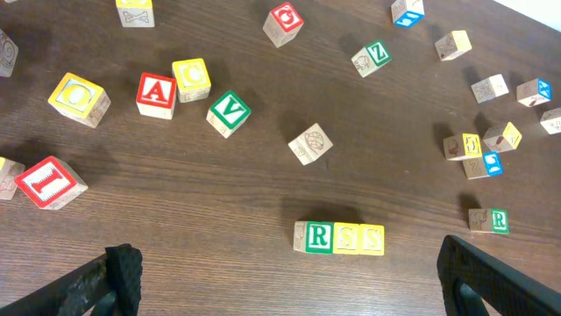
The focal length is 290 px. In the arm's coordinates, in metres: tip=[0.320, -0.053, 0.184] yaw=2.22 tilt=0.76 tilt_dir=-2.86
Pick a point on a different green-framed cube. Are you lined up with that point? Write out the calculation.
Different green-framed cube: at (229, 111)
Spot straight below the gripper: (214, 238)
Error right in the picture ≈ 0.002 m
Error up in the picture ≈ 0.119 m
Picture right, in the arm's axes = (cos(yaw), sin(yaw)) = (cos(2.22), sin(2.22)) = (-0.605, 0.797)
Picture up, in the arm's axes = (-sin(yaw), cos(yaw)) = (-0.797, -0.605)
Move = error right × picture right + error up × picture up = 0.002 × (-0.605, 0.797) + 0.119 × (-0.797, -0.605) = (-0.096, -0.070) m
Goal = tip + move = (0.320, -0.053) + (-0.096, -0.070) = (0.224, -0.123) m
Distance to move = √((-0.096)² + (-0.070)²) = 0.119 m
Lined up (within 0.02 m)? 0.119 ≥ 0.02, so no
